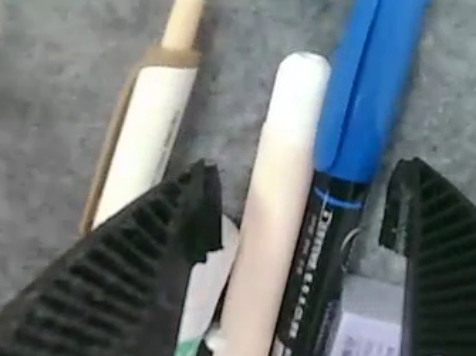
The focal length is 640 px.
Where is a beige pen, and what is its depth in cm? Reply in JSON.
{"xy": [155, 119], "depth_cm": 12.4}
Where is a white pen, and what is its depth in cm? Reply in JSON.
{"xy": [276, 176], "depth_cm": 12.6}
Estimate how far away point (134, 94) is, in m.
0.125
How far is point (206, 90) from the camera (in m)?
0.131
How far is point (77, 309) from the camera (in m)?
0.093
